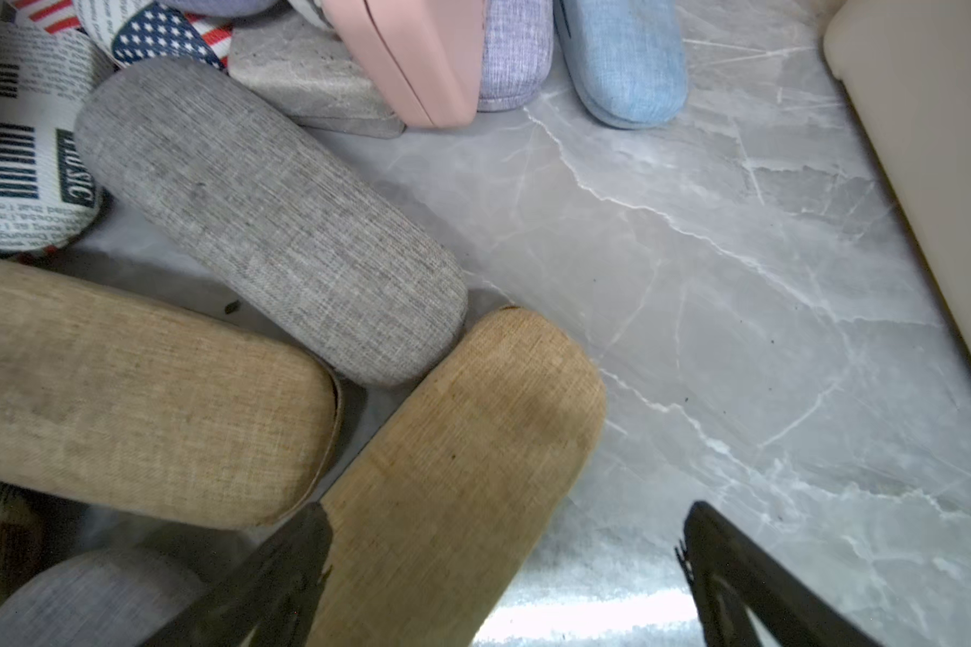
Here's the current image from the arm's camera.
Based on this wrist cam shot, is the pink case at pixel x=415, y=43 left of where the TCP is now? Yes.
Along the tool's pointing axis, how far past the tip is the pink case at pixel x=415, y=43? 64 millimetres.
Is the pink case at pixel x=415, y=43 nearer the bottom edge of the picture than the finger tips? No.
